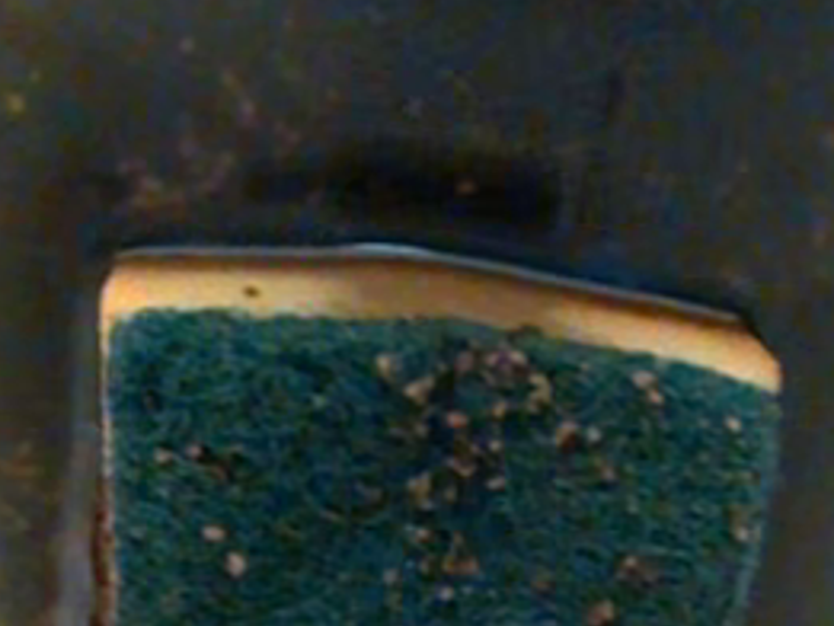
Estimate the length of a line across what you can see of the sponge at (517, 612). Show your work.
True span ≈ 4.7 cm
Edges: (107, 605), (739, 617)
Span in pixels = √((739 - 107)² + (617 - 605)²) = 632 px
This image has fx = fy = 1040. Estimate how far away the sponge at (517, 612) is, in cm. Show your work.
Distance = focal length · true span / span in pixels = 1040 · 4.7 / 632 = 7.7 cm
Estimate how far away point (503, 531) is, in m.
0.076
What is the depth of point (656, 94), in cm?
9.5
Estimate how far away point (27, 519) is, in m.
0.102
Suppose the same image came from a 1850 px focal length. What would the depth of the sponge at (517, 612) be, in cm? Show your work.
Distance = focal length · true span / span in pixels = 1850 · 4.7 / 632 = 13.8 cm
